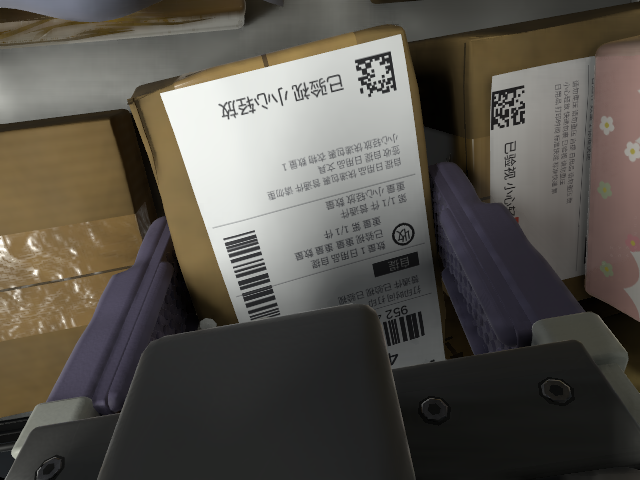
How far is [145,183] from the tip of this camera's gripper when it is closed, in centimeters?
10.0

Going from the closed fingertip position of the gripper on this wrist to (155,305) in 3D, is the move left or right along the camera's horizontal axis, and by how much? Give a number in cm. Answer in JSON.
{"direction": "left", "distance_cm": 4.0}

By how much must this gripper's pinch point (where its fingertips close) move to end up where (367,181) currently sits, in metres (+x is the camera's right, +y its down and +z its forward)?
(0.018, -0.011, -0.031)

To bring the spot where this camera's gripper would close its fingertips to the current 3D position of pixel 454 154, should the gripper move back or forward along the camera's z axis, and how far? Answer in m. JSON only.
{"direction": "forward", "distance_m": 0.020}

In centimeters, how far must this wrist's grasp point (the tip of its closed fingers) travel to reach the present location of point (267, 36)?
10.4

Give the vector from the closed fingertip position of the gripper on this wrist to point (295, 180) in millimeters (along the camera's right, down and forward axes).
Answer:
(-3, -11, -34)

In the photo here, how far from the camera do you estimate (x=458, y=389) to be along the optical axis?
0.222 ft

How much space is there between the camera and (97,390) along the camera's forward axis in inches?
3.74

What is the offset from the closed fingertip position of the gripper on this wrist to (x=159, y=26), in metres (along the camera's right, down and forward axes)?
(-0.057, -0.076, 0.011)

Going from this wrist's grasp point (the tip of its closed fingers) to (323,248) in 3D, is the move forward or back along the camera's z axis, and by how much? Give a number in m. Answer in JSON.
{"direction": "back", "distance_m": 0.025}

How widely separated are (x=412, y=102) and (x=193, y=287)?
0.270 feet

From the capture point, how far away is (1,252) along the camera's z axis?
185 mm

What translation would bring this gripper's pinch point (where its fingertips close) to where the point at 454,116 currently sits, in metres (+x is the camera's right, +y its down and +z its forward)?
(0.056, -0.042, 0.013)

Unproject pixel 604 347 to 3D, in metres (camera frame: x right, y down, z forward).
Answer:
(0.050, 0.019, 0.078)

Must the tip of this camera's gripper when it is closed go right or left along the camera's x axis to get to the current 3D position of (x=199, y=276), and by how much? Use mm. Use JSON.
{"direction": "left", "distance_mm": 31}

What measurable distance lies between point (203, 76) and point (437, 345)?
11.4cm

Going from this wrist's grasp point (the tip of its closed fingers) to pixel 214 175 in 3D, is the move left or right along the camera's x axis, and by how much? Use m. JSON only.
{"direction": "left", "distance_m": 0.025}

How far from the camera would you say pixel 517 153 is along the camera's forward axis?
6.59 inches

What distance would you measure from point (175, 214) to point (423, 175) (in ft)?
0.238

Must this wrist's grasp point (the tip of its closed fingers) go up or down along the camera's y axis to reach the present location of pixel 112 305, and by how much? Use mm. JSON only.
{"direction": "down", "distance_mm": 23}
